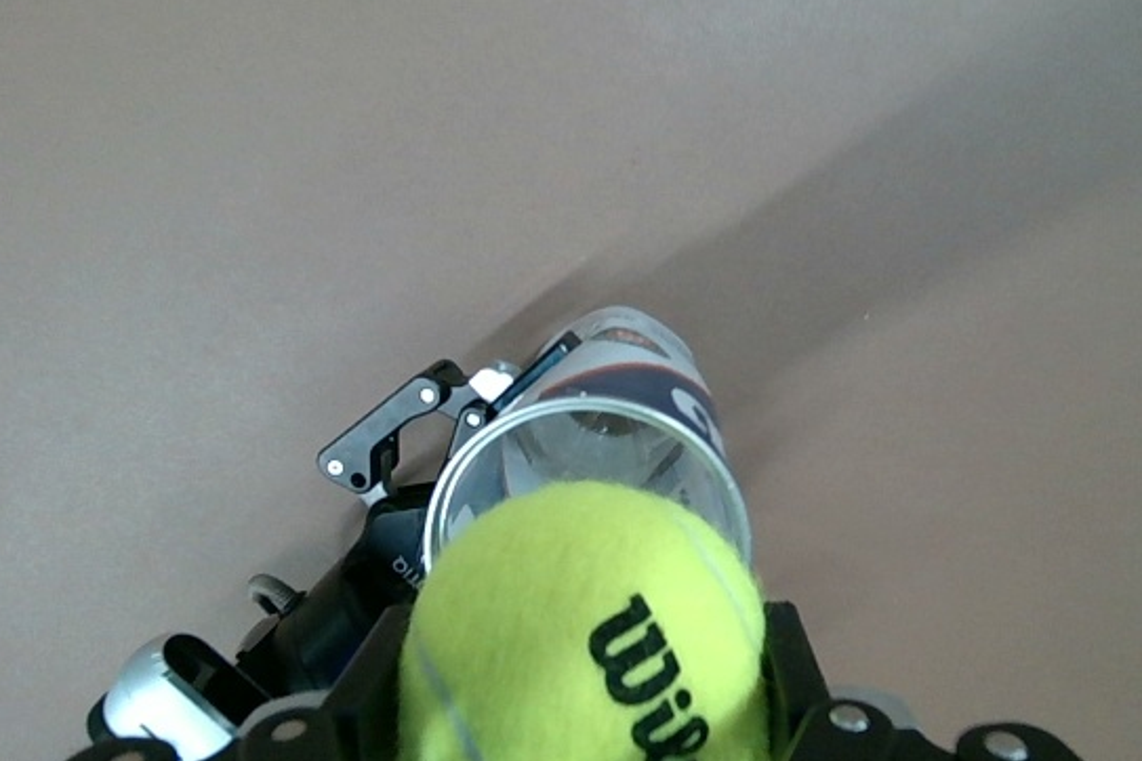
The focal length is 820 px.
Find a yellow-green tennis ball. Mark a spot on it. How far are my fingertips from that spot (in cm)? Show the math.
Where the fingertips would meet: pixel (590, 636), depth ≈ 16.4 cm
Yellow-green tennis ball: pixel (585, 692), depth ≈ 12.3 cm
Forward = object depth - fingertip depth = 12.3 - 16.4 = -4.1 cm
Right of the fingertips ≈ 0.2 cm
Down from the fingertips ≈ -0.6 cm
Straight-line distance = √(forward² + right² + down²) = √((-4.1)² + 0.2² + (-0.6)²) = 4.1 cm
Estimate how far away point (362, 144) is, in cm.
36.6
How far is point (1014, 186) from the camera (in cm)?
37.5
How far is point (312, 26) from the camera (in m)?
0.35
